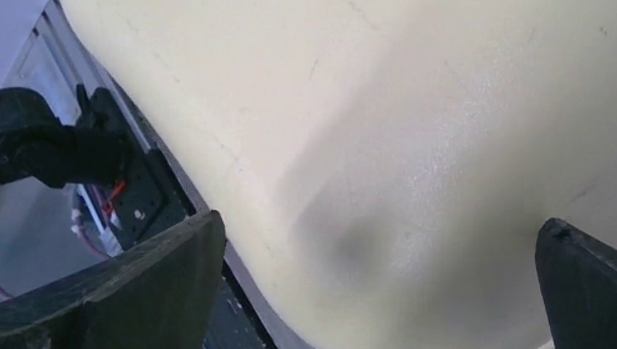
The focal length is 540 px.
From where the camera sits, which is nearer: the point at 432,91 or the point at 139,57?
the point at 432,91

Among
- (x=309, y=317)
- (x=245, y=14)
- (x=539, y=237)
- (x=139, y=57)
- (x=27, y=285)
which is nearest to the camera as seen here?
(x=539, y=237)

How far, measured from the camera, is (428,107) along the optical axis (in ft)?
0.51

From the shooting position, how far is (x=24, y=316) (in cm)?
8.4

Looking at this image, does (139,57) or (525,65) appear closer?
(525,65)

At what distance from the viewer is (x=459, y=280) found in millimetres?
159

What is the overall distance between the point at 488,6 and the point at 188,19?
0.430 feet

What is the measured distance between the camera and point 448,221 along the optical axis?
153 millimetres

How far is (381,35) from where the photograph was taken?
0.17m

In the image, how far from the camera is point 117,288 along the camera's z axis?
98 mm

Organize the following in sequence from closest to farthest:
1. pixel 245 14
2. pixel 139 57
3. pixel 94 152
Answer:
pixel 245 14, pixel 139 57, pixel 94 152

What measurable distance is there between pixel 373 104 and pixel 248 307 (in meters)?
0.38

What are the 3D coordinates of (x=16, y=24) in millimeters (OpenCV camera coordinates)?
(-407, -213, 818)

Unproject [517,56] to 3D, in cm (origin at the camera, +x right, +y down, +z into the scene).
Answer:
(5.8, -3.3, 14.2)

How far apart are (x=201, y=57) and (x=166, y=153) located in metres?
0.40

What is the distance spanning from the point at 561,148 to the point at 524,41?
0.03 m

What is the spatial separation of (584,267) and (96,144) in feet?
1.89

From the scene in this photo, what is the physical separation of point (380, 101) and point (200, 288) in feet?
0.25

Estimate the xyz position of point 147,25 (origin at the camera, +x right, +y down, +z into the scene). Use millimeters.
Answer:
(-70, -66, 249)

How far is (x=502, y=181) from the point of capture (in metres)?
0.15

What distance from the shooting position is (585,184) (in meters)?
0.15

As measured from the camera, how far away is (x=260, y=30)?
7.93 inches
